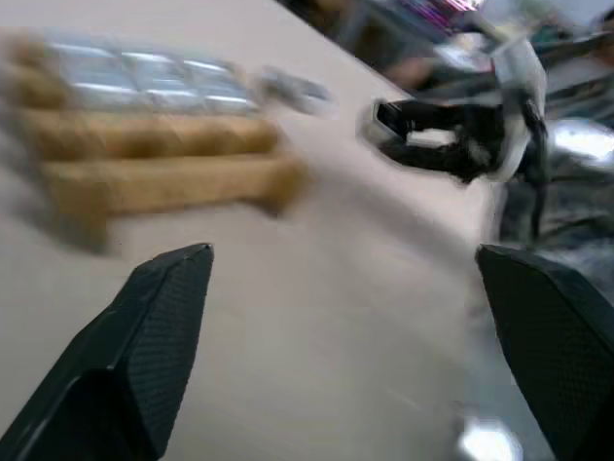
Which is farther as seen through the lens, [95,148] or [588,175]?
[588,175]

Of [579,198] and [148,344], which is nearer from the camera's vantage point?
[148,344]

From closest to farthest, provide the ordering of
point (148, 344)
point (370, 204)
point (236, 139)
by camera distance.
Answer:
point (148, 344) → point (236, 139) → point (370, 204)

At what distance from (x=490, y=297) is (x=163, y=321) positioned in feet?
0.255

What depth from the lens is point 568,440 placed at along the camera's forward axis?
0.218 feet

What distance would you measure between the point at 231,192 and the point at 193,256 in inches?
7.69

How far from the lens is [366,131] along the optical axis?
0.361 meters

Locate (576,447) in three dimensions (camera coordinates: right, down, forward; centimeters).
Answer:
(4.6, 3.7, 6.5)

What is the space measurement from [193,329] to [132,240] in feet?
0.568

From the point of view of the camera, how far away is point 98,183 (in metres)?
0.209

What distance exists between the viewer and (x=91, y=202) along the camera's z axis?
216 millimetres

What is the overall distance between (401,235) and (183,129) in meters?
0.228

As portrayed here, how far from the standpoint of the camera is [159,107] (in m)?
0.270

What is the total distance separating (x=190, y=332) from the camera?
85 millimetres

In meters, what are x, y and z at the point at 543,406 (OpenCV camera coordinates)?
(0.046, 0.034, 0.073)

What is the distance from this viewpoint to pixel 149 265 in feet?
0.258

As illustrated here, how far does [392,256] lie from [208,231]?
0.171 meters

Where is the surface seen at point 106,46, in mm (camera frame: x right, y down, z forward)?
(-148, -136, 283)

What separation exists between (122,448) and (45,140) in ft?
0.747

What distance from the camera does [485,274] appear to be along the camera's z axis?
0.100 metres

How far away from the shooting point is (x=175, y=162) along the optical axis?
253 millimetres

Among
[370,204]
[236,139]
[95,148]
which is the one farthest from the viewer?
[370,204]

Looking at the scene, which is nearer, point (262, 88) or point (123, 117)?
point (123, 117)
